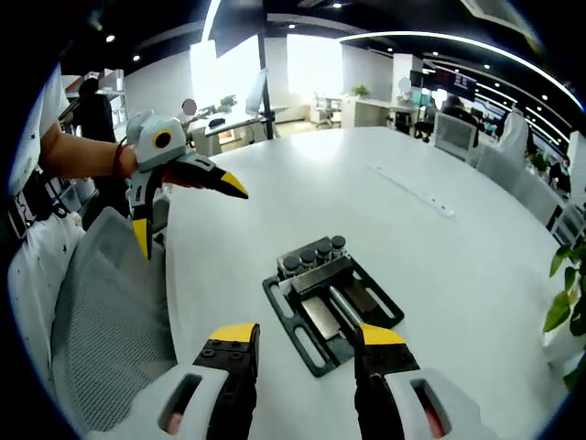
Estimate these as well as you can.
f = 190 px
### What's the distance to the vise near <330, 303> from the camera position? [inches] Digits only.
8.6

### From where this photo was taken, how far away is pixel <303, 220>? [inches] Digits only.
14.6

### Out of pixel <271, 283> and pixel <452, 207>, which one is the farther away?
pixel <452, 207>

### distance camera pixel <343, 125>
[inches] Digits only.
135.9

### How much distance separates the camera from pixel <343, 182>? [inches] Digits only.
18.7

